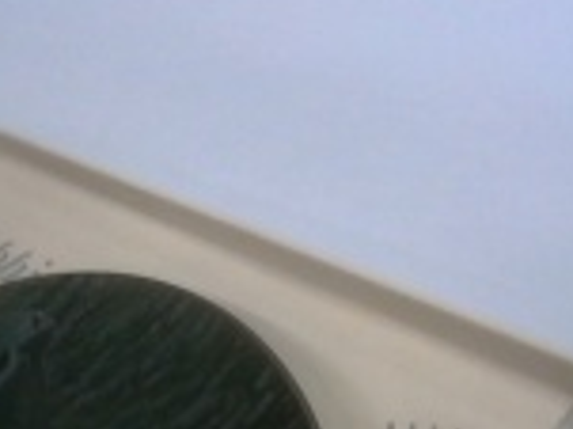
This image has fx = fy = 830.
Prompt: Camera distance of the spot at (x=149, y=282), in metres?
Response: 0.252

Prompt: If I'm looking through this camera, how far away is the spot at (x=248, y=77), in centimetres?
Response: 36.3

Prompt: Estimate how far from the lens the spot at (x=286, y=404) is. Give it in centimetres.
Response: 20.9

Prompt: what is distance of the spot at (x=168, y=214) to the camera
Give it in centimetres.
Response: 30.3

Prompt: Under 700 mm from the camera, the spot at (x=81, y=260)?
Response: yes

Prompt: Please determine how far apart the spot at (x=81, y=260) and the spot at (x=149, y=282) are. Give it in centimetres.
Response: 6.3

